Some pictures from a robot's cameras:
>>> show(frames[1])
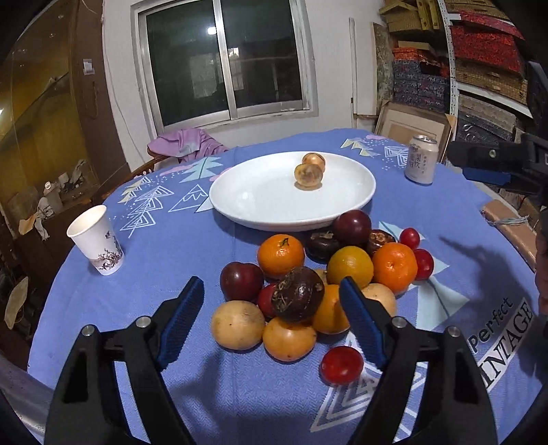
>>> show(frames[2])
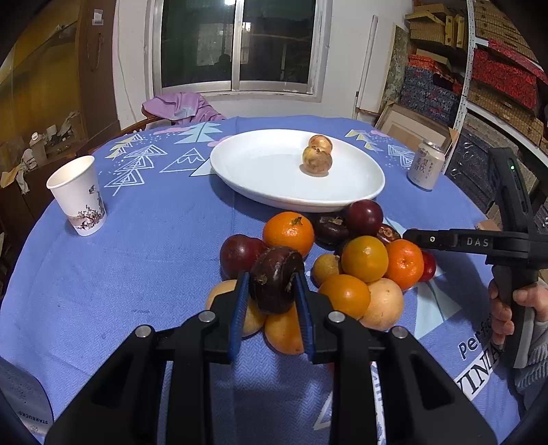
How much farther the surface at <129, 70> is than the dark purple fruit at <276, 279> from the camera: 69.3cm.
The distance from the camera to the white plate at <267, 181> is 28.1cm.
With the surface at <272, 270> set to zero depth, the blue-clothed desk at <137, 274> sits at 5.6cm.
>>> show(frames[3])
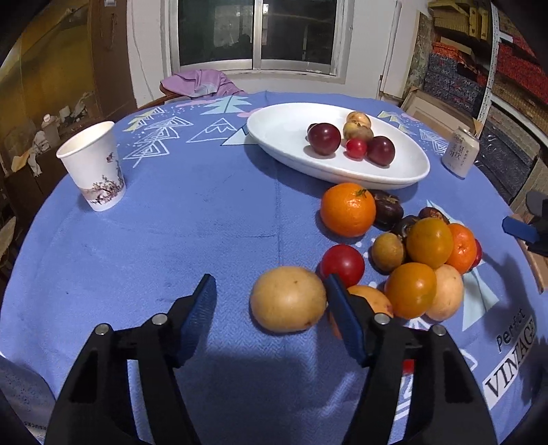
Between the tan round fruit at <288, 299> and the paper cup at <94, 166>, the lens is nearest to the tan round fruit.
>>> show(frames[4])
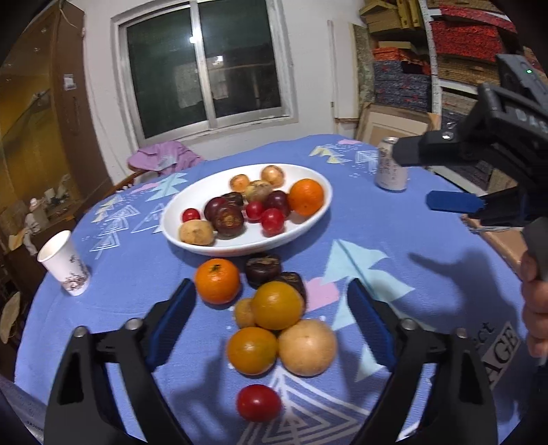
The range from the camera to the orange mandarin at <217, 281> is 17.8cm.
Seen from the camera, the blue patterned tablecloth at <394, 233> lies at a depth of 24.7cm.
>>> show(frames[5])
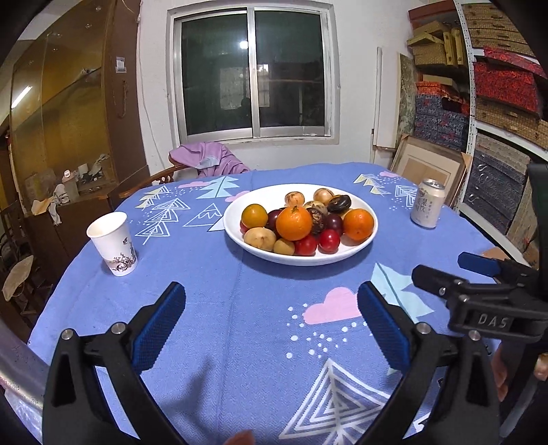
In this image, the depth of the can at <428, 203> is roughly 32.2cm.
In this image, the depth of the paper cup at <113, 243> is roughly 23.8cm.
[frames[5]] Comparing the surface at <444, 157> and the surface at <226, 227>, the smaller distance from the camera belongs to the surface at <226, 227>.
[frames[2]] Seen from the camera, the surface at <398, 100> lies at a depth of 124.1cm.
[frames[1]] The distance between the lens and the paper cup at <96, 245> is 20.5cm.
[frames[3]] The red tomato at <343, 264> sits 12.1cm from the camera.
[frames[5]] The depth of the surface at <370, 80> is 113.3cm.
